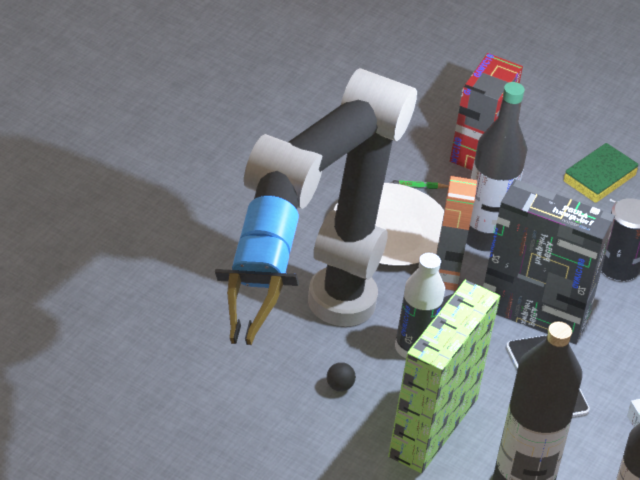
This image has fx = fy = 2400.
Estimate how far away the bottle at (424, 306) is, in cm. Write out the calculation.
Actual span ≈ 5.7 cm
Edge pixels: (402, 302), (440, 309)
Span in pixels = √((440 - 402)² + (309 - 302)²) = 39 px
Depth = focal length × actual span / span in pixels = 2400 × 5.7 / 39 = 350.8 cm
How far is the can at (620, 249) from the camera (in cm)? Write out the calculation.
Actual span ≈ 13.0 cm
Edge pixels: (620, 200), (620, 280)
Span in pixels = 280 - 200 = 80 px
Depth = focal length × actual span / span in pixels = 2400 × 13.0 / 80 = 390.0 cm
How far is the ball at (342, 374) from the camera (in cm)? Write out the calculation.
Actual span ≈ 4.1 cm
Edge pixels: (331, 387), (350, 367)
Span in pixels = √((350 - 331)² + (387 - 367)²) = 28 px
Depth = focal length × actual span / span in pixels = 2400 × 4.1 / 28 = 351.4 cm
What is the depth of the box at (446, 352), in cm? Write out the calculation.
Actual span ≈ 27.5 cm
Edge pixels: (421, 472), (462, 283)
Span in pixels = √((462 - 421)² + (472 - 283)²) = 193 px
Depth = focal length × actual span / span in pixels = 2400 × 27.5 / 193 = 342.0 cm
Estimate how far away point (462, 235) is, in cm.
358.7
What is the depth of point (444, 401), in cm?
333.1
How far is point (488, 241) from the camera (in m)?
3.72
